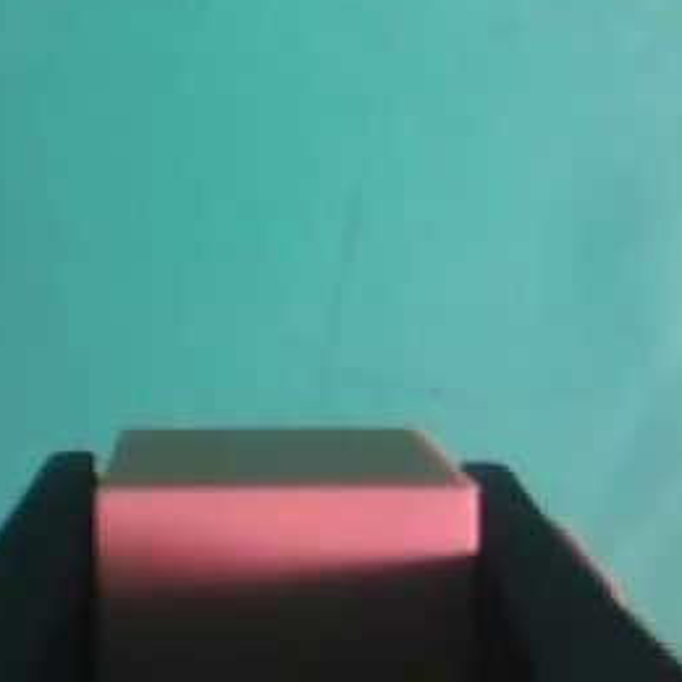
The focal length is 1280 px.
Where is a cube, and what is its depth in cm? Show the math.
Position in the image: (287, 573)
Opposite edges: (98, 638), (470, 638)
Size in pixels = 470 - 98 = 372 px
Actual size ≈ 3.0 cm
Depth = focal length * actual size / size in pixels = 1280 * 3.0 / 372 = 10.3 cm
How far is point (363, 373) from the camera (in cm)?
20.5
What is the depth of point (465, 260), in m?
0.205
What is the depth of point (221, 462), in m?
0.113
